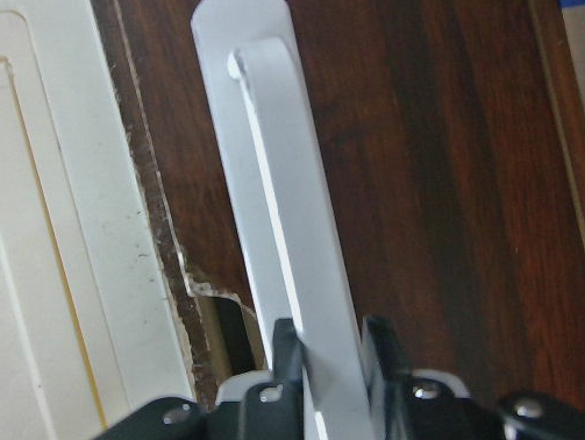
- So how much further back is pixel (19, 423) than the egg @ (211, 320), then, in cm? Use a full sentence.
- I don't see an egg.
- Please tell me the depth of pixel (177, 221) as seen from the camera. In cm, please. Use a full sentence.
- Pixel (177, 221) has a depth from the camera of 23.2cm.
